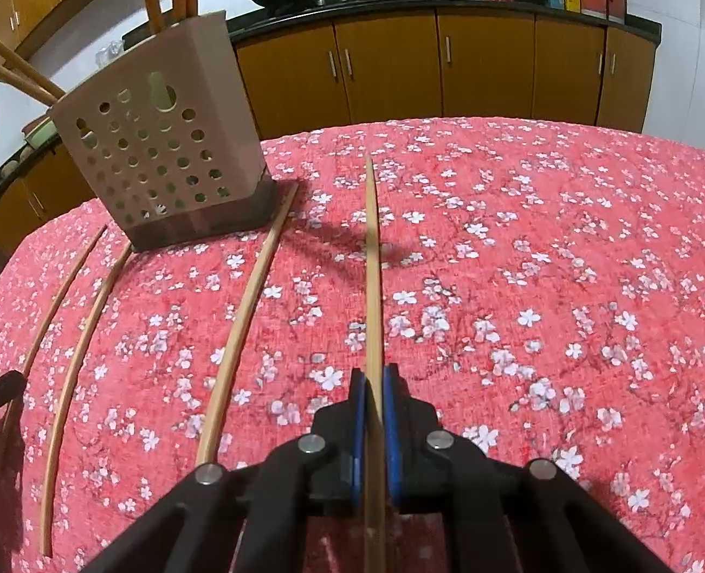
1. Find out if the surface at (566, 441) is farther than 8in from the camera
no
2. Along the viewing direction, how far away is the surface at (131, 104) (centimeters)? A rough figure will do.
About 14cm.
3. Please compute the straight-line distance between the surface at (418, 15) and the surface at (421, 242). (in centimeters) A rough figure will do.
122cm or so.
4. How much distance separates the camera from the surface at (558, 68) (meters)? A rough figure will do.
It's roughly 0.98m from the lens.
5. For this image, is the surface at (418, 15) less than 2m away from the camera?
yes
